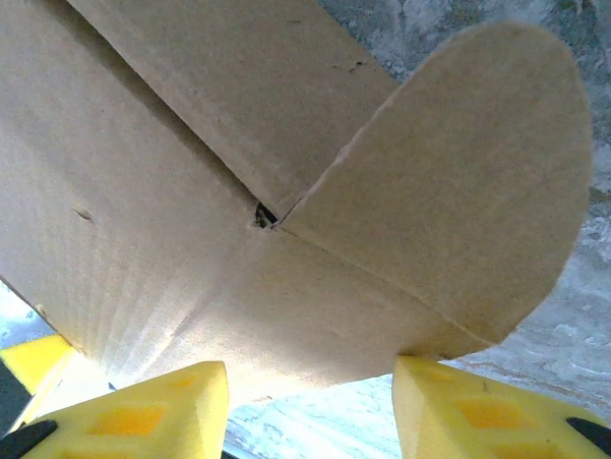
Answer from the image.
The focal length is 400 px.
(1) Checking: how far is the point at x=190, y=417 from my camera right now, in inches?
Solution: Approx. 2.7 inches
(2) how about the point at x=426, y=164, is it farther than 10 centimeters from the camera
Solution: No
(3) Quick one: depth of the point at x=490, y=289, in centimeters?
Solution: Approx. 8.1 centimeters
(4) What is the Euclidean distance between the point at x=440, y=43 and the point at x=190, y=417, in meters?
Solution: Approx. 0.090 meters
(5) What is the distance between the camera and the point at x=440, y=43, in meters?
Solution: Approx. 0.087 meters
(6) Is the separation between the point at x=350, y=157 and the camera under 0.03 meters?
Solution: No
